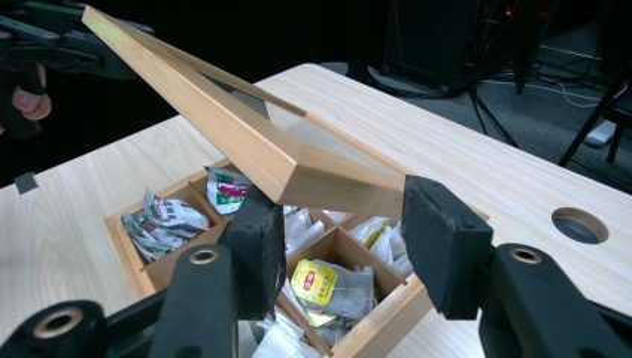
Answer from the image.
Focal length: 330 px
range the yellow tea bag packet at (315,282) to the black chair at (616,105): 1114 mm.
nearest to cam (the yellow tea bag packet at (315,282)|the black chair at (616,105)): The yellow tea bag packet.
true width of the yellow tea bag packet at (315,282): 31 mm.
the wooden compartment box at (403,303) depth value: 214 mm.
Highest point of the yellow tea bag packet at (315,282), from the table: 68 mm.
